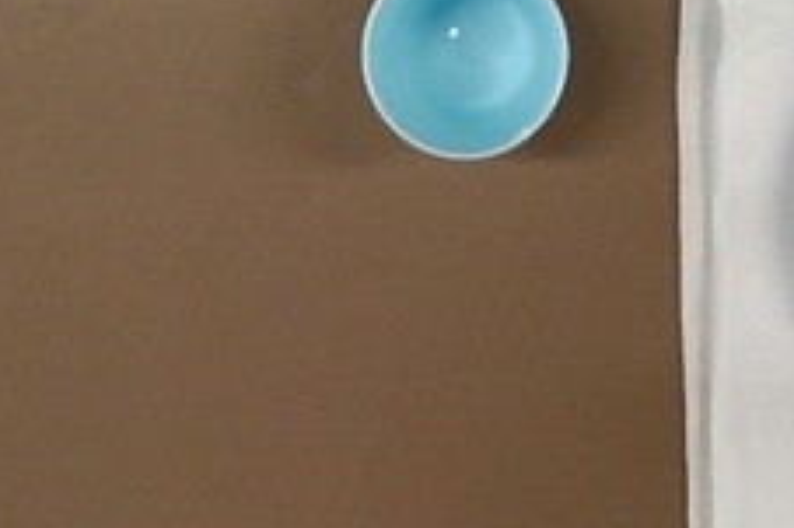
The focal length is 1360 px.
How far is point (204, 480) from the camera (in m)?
0.612
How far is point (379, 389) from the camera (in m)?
0.604
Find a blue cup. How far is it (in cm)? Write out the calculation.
Location: (466, 57)
Opposite edges: (362, 55), (568, 55)
Apparent size = 568 - 362 = 206 px
True size ≈ 8.3 cm
Depth = focal length * true size / apparent size = 1360 * 8.3 / 206 = 54.8 cm
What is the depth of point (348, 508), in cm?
61.3
